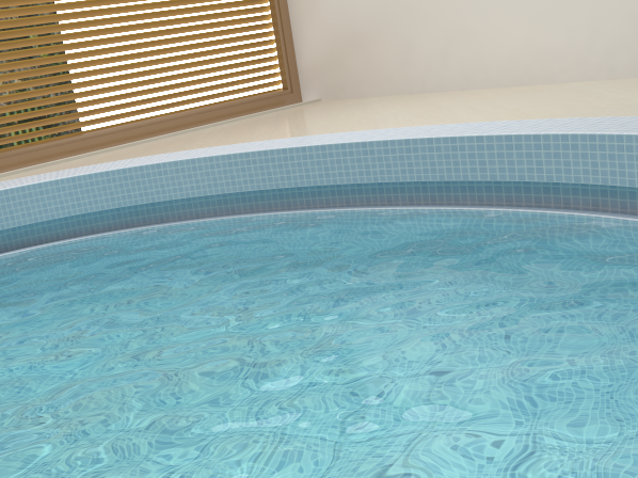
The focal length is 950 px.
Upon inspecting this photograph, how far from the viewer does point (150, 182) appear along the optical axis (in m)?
4.93

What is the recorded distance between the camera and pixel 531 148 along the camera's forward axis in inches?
155

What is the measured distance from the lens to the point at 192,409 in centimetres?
242

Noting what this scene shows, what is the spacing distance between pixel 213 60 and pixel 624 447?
6401mm

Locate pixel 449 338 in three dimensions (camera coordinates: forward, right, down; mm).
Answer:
(2657, 367, 281)

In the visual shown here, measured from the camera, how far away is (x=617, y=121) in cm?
388

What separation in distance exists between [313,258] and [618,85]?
2.89m

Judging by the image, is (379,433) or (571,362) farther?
(571,362)

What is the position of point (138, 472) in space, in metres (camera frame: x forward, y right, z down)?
(2.11, -0.41, 0.53)

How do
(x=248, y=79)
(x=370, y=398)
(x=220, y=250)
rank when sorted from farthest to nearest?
(x=248, y=79) → (x=220, y=250) → (x=370, y=398)

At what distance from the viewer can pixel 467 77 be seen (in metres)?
6.98

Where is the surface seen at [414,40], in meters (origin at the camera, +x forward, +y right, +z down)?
(7.23, 0.72, -1.50)

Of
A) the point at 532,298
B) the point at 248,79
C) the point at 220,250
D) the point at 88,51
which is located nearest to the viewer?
the point at 532,298

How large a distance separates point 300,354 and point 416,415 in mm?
602

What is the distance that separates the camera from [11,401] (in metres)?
2.68

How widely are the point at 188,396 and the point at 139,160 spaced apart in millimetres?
2784

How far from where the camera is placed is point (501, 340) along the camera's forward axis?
2.58 metres

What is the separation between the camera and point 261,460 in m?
2.07

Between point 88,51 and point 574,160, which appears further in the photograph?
point 88,51

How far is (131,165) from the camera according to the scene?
4914 millimetres

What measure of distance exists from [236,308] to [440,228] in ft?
3.62

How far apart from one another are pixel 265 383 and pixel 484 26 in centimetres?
482

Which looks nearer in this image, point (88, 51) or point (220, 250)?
point (220, 250)
